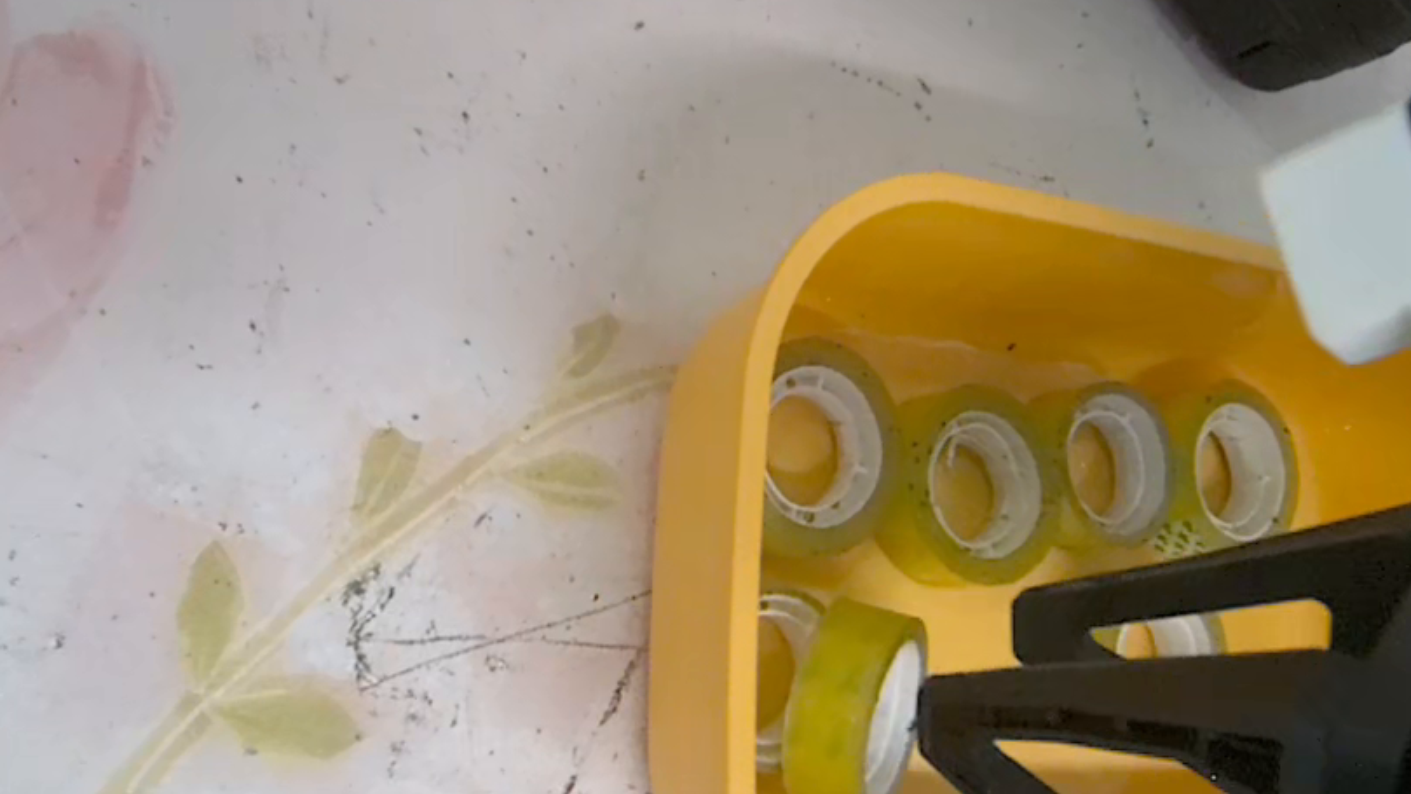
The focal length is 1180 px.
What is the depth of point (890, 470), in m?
0.281
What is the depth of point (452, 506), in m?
0.259
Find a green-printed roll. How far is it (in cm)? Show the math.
Pixel: (956, 538)
Opposite edges: (959, 581), (994, 389)
Apparent span = √((994 - 959)² + (581 - 389)²) = 195 px
Actual span ≈ 4.5 cm
Depth = focal length · actual span / apparent span = 1180 · 4.5 / 195 = 27.2 cm
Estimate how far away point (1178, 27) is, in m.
0.353
